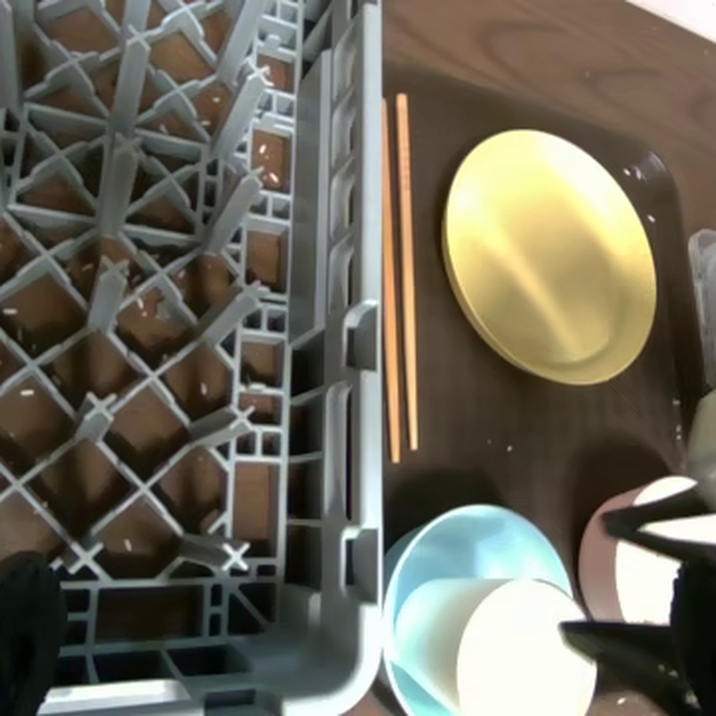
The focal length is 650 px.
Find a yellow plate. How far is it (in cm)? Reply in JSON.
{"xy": [549, 265], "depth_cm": 46.3}
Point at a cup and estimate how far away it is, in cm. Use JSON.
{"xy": [488, 657], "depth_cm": 28.2}
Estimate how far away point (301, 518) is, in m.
0.33
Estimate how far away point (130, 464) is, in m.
0.31
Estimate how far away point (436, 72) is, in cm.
45.8
